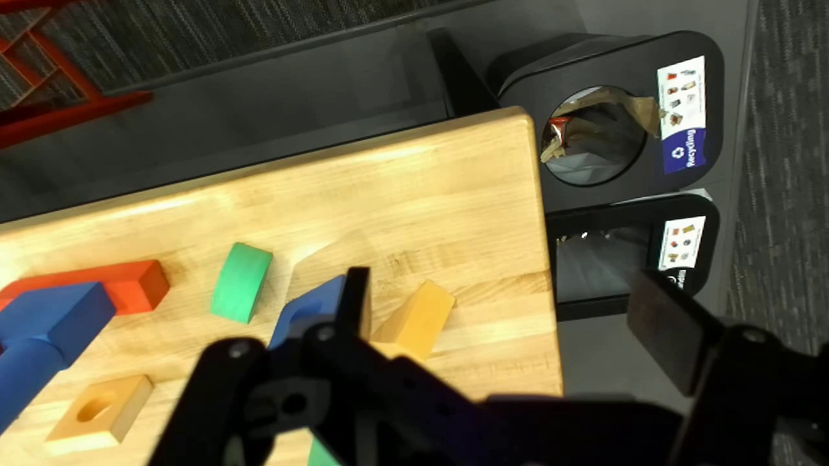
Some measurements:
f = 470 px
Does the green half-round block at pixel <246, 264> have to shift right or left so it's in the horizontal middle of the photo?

Right

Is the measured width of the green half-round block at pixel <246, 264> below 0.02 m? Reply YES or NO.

NO

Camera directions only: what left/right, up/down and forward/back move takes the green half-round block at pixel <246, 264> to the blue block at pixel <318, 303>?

Right by 0.064 m, down by 0.037 m, forward by 0.010 m

